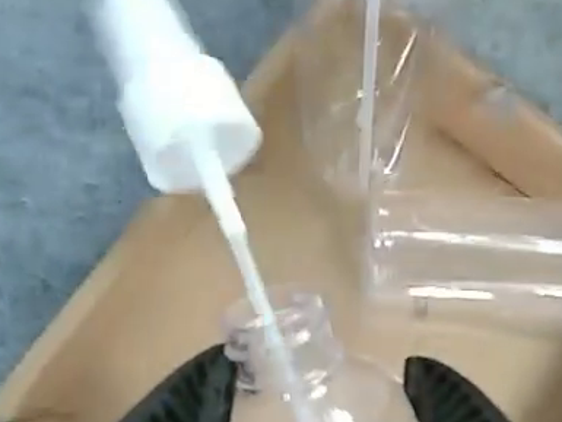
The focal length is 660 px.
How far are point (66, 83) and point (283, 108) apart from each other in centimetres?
6.9

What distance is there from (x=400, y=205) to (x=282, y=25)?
0.237 feet

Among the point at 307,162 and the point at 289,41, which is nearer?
the point at 289,41

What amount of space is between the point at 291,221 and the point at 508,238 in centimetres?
7.3

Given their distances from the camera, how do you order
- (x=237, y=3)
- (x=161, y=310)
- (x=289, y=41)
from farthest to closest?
(x=237, y=3) > (x=161, y=310) > (x=289, y=41)

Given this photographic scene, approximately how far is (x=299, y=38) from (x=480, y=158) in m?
0.07

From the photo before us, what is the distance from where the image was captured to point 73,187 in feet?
0.70

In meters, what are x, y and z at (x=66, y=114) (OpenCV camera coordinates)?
(-0.067, -0.030, 0.217)

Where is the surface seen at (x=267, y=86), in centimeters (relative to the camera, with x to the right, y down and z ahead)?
(-0.3, -3.3, 18.0)

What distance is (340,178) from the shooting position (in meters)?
0.22

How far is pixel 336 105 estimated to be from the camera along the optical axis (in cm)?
21.9

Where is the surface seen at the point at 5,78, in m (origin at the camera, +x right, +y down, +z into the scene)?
(-0.085, -0.041, 0.218)

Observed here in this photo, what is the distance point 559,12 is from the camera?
23.2 centimetres

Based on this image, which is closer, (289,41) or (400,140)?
(289,41)

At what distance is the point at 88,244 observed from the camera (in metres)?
0.21

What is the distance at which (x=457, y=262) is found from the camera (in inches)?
8.40

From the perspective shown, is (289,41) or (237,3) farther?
(237,3)

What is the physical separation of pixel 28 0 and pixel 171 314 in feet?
0.36

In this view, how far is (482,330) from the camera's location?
0.21 m

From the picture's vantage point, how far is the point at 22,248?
0.690 ft

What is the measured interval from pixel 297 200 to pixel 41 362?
8.9cm

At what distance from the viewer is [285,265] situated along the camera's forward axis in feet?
0.69

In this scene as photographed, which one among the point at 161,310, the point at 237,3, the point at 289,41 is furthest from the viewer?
the point at 237,3
